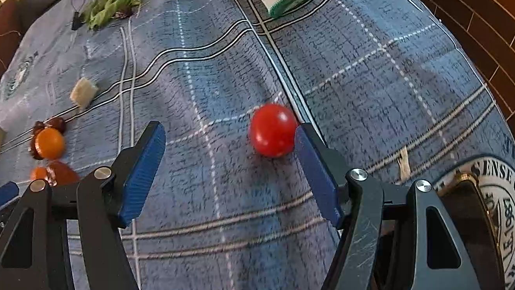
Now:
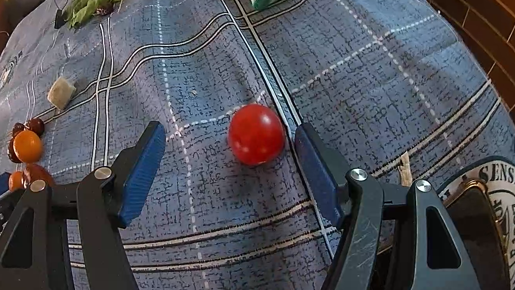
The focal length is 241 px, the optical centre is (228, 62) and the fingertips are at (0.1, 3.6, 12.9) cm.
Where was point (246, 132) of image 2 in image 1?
[265, 129]
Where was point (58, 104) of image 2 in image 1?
[81, 103]
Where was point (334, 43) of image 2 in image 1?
[343, 50]
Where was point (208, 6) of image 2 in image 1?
[227, 13]
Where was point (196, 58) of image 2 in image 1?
[217, 61]
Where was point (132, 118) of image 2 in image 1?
[157, 116]
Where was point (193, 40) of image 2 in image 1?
[213, 45]
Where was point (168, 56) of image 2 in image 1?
[191, 59]
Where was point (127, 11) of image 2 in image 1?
[148, 15]
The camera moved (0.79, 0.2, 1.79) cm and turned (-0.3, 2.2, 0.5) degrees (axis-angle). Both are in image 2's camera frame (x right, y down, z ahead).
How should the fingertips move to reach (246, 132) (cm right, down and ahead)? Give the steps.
Match in image 1: (265, 129)
Lens distortion: too large to triangulate
Depth by eye ~ 11.4 cm
Right of the camera = (x - centre x) * depth / focal length = (246 - 228) * 11.4 / 241 = 0.9 cm
Down from the camera = (y - centre y) * depth / focal length = (132 - 62) * 11.4 / 241 = 3.3 cm
Offset = (right, down, depth) - fingertips = (0.9, 3.3, 11.4) - (0.1, 3.6, 12.9) = (0.8, -0.3, -1.5) cm
Between the fingers? yes
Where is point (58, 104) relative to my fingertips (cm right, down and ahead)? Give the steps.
Match in image 1: (81, 103)
Lens distortion: too large to triangulate
Depth by eye ~ 20.8 cm
Right of the camera ~ -18.2 cm
Down from the camera ~ 4.5 cm
Offset = (right, down, depth) - fingertips = (-18.2, 4.5, 20.8) - (0.1, 3.6, 12.9) = (-18.3, 0.9, 7.9) cm
Between the fingers? no
